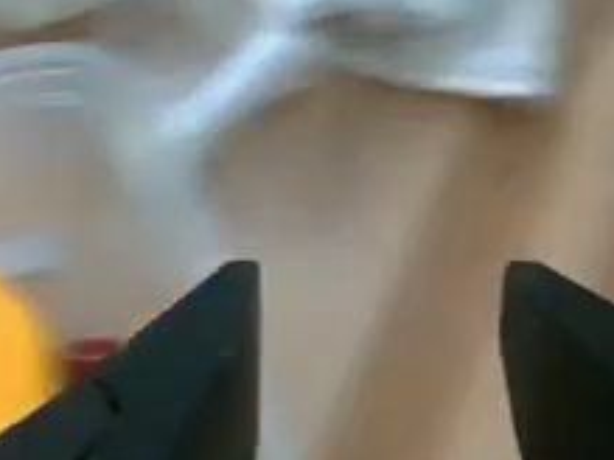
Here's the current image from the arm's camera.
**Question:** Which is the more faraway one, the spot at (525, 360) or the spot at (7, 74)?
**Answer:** The spot at (7, 74), by depth.

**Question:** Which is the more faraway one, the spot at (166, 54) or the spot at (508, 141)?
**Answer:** The spot at (508, 141), by depth.

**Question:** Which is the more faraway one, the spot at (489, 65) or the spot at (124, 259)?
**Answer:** The spot at (489, 65), by depth.

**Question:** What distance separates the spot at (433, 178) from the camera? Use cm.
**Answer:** It's roughly 33.3 centimetres from the lens.

